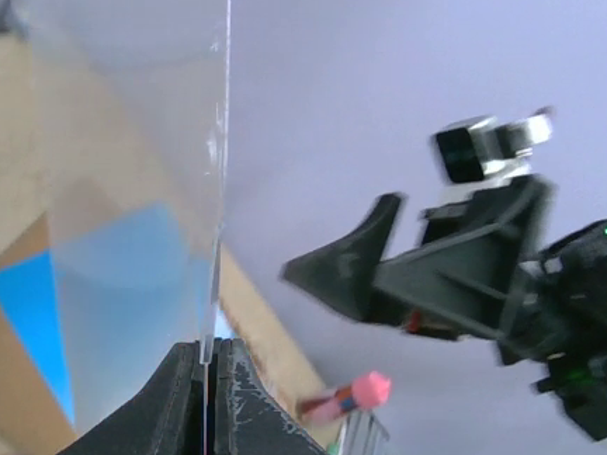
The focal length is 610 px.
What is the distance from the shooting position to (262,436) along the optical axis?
85 mm

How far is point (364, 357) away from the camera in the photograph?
3.064 feet

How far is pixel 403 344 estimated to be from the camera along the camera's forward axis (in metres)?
0.910

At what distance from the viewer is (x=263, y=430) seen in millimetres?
86

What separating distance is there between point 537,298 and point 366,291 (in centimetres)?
11.4

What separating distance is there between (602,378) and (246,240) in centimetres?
54.7

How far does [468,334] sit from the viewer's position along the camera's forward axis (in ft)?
1.130

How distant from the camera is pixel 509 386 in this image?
895 mm

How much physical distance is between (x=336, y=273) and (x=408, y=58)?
0.409 meters

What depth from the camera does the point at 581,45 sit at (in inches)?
27.15

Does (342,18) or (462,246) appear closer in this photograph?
(462,246)

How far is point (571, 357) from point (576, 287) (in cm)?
6.1

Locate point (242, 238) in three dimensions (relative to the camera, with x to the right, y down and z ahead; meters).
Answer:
(-0.093, 0.016, 0.892)

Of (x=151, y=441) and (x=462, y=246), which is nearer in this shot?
(x=151, y=441)

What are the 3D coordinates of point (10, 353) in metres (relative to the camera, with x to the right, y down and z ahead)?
(-0.256, 0.109, 0.499)

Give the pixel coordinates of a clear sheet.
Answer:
(159,75)

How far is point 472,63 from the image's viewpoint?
72.4cm

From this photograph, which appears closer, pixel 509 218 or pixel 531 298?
pixel 509 218
